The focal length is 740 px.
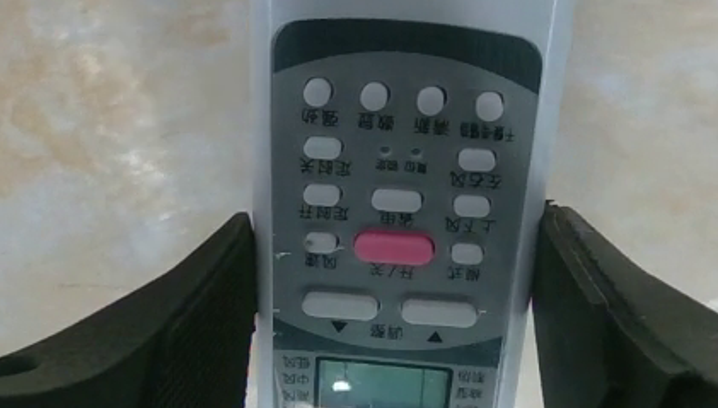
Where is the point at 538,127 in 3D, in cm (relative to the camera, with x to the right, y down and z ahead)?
(3.1, -1.3, 12.7)

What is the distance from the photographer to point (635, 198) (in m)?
0.17

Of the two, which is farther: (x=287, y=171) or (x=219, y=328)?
(x=287, y=171)

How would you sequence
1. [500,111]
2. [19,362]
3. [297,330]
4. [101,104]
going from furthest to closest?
1. [101,104]
2. [297,330]
3. [500,111]
4. [19,362]

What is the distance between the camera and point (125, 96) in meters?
0.17

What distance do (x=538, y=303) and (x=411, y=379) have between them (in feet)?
0.10

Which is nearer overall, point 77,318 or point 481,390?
point 481,390

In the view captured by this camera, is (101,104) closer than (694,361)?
No

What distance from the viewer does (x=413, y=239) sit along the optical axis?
0.448 feet

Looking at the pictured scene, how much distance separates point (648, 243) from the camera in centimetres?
18.0

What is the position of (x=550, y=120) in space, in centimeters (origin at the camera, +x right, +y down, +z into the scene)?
(3.4, -1.5, 12.7)

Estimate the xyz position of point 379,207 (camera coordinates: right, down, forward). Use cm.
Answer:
(0.4, 0.0, 13.4)

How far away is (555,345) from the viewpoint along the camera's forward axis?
0.408 feet

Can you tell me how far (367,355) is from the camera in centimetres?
14.8

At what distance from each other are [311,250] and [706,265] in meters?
0.11

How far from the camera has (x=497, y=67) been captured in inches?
4.78

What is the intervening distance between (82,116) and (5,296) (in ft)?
0.18

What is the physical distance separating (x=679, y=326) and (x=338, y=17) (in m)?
0.07

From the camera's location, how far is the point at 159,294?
105 mm

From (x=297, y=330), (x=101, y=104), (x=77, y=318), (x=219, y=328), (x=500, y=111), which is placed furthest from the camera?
(x=77, y=318)

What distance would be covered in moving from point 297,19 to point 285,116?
0.02 meters

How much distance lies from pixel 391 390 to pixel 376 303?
0.02 metres

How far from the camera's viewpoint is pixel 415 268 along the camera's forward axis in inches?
5.48
